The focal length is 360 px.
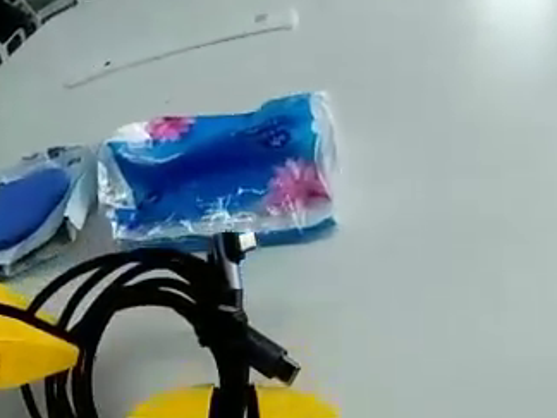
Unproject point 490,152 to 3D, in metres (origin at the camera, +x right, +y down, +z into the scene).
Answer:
(0.130, -0.035, 0.192)

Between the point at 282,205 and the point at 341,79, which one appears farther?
the point at 341,79

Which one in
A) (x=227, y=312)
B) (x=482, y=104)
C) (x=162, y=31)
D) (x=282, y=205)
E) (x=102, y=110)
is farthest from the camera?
(x=162, y=31)

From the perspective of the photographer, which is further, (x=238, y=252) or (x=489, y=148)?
(x=489, y=148)

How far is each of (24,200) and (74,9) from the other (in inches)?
33.83

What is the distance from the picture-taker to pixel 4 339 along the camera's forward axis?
9.6cm

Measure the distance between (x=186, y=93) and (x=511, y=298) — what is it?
0.926ft

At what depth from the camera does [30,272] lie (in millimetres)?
206

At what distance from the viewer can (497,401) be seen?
11.3 cm

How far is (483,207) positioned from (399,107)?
9.3cm

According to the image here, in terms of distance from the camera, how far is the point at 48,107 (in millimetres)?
370

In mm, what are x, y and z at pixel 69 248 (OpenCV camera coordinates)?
(-138, 26, 212)

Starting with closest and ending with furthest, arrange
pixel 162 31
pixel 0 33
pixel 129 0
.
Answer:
1. pixel 162 31
2. pixel 129 0
3. pixel 0 33

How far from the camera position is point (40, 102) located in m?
0.391

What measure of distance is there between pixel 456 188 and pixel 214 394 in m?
0.159

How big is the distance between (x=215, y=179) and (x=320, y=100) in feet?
0.239

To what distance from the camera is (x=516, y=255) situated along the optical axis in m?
0.150

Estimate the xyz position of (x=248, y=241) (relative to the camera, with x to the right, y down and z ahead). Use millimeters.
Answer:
(-11, 12, 134)

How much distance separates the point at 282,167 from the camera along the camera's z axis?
0.644ft

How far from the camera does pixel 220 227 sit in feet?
0.617

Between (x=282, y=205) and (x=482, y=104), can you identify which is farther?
(x=482, y=104)

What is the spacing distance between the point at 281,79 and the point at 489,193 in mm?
179

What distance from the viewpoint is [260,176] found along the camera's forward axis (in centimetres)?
19.7
